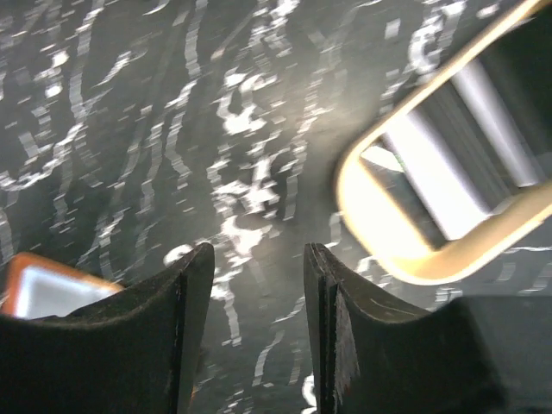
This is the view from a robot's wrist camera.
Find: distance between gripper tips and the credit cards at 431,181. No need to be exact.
14 centimetres
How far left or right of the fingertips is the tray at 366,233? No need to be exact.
right: 7 centimetres
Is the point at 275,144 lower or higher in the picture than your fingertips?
higher
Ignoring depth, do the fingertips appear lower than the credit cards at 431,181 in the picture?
yes
